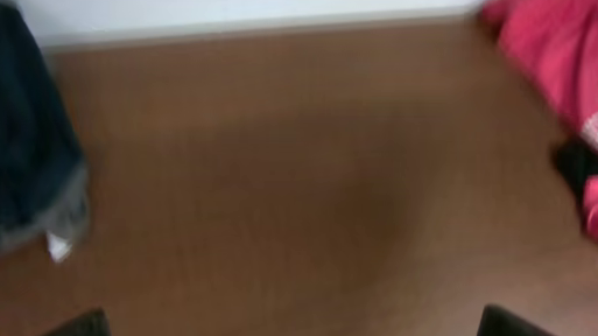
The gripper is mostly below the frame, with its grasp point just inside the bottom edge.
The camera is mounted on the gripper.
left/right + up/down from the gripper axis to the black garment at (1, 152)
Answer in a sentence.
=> You'd move 9.9 in left and 1.4 in down.
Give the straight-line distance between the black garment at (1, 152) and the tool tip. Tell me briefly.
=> My estimate: 13.5 in.
